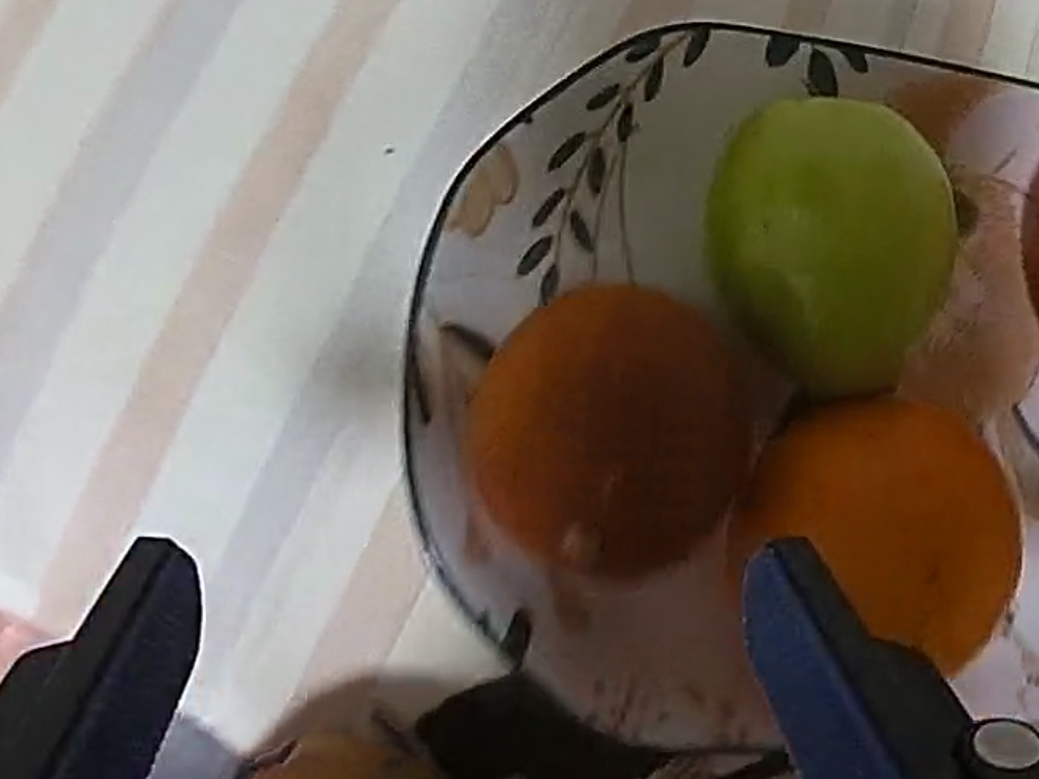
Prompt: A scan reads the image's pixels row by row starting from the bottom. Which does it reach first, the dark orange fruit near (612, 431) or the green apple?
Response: The dark orange fruit

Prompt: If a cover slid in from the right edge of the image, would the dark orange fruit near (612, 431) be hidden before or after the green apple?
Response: After

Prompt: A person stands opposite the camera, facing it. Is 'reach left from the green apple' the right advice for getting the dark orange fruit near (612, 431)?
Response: No

